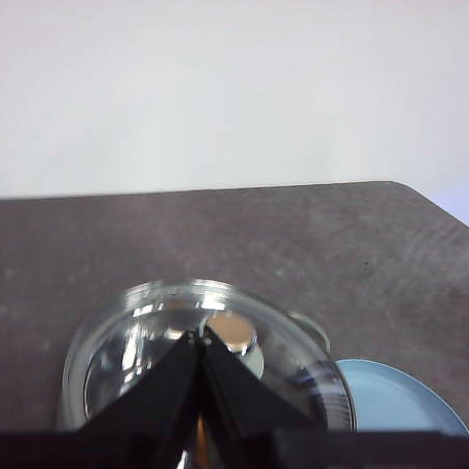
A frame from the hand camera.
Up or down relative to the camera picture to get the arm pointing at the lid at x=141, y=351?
down
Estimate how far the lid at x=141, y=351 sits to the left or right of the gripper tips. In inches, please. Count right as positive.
-2.2
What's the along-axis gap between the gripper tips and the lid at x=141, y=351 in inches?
10.7
